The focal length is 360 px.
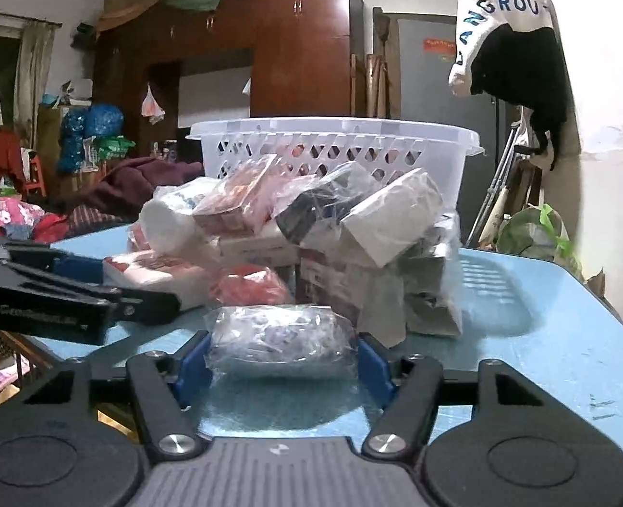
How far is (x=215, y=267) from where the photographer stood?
0.712 ft

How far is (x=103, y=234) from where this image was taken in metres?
0.409

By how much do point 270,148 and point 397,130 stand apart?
11.5cm

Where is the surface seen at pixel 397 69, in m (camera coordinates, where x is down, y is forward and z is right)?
(-1.435, 2.502, 0.697)

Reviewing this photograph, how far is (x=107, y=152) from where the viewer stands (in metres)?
2.732

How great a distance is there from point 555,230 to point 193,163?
116.0 cm

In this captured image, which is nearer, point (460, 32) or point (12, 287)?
point (12, 287)

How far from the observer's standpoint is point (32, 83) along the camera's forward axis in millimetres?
2585

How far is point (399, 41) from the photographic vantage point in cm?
239.8

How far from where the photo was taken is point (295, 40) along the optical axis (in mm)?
2332

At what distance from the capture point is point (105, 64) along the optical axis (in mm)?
2908

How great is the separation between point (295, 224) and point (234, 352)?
91mm

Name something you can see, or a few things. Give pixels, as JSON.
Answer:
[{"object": "clear-wrapped roll", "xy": [282, 339]}]

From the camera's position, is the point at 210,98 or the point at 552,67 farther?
the point at 210,98

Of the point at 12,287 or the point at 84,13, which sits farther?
the point at 84,13

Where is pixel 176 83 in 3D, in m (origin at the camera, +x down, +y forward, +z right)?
(-1.744, 3.194, -1.354)

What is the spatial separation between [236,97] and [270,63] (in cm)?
73.5

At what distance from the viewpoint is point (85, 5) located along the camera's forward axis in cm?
282.4
